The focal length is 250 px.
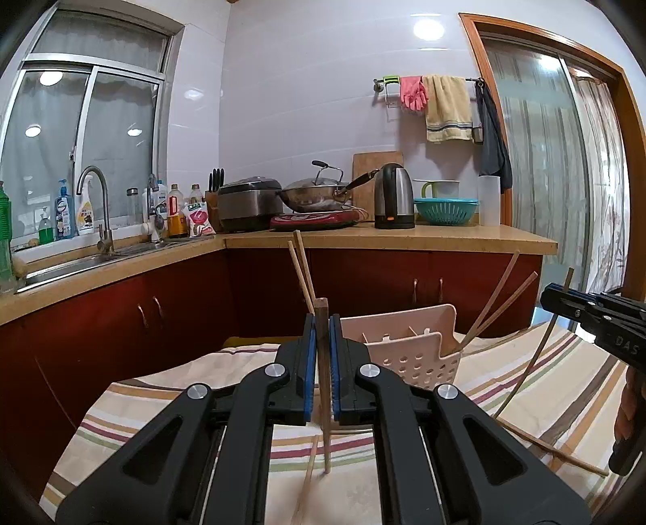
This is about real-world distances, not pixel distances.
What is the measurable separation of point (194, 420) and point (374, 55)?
1.550 m

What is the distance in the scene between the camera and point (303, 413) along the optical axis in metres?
0.063

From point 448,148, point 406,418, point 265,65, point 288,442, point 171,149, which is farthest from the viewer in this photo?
point 265,65

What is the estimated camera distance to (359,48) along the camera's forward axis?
3.341ft

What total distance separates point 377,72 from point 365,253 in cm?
105.5

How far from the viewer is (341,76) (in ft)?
3.632

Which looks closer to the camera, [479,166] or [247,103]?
[479,166]

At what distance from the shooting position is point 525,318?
564mm

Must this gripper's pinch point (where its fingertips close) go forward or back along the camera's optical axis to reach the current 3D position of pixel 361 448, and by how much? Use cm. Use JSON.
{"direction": "forward", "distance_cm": 10.5}

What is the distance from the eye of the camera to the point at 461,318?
64.0 centimetres

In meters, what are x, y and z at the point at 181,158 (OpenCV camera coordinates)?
(-0.850, -0.613, 1.215)

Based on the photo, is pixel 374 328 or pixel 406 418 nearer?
pixel 406 418

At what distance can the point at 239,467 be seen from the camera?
3.9 centimetres

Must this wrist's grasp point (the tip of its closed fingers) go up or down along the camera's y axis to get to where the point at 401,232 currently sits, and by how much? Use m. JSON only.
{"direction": "up", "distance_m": 0.124}

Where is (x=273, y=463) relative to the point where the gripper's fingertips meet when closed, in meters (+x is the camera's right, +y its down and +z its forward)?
(-0.059, 0.201, 0.084)

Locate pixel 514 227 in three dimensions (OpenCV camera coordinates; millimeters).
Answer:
(1136, -202, 1154)

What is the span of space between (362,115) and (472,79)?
25.04 inches

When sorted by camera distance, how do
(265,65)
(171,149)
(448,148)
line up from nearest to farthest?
(448,148) → (171,149) → (265,65)

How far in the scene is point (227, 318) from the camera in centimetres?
90.2

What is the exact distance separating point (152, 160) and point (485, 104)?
182.1 cm

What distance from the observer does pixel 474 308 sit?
0.620 m

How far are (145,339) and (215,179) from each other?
0.876 metres

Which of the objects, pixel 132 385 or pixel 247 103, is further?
pixel 247 103

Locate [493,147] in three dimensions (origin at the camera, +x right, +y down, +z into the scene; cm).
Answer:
(76.3, -51.1, 83.7)

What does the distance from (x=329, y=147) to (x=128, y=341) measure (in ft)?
4.063

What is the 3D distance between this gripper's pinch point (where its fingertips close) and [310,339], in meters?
0.035

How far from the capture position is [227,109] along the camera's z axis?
141.6cm
